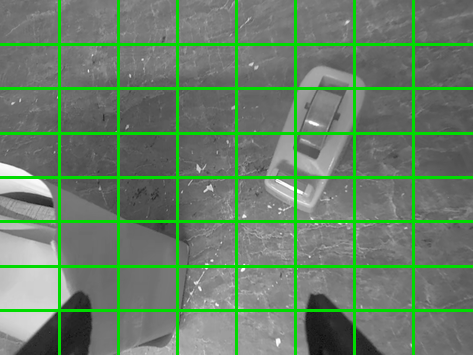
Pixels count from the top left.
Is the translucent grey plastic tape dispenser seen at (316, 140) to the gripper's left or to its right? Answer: right
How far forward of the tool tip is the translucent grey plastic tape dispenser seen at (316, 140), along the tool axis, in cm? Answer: 15.8 cm
